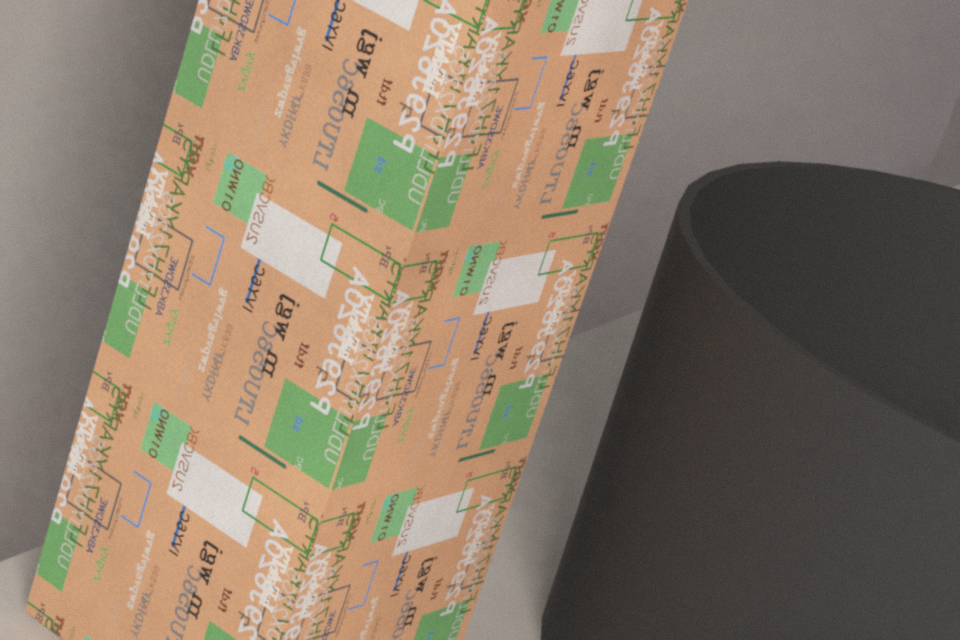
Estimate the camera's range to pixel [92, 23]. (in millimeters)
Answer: 727 mm
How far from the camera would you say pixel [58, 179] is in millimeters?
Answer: 747 mm
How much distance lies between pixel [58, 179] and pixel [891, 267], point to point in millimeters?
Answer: 226 mm
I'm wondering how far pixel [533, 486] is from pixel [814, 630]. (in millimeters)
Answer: 186 mm
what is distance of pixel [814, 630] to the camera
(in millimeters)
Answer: 603 mm
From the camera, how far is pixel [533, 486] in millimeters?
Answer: 779 mm
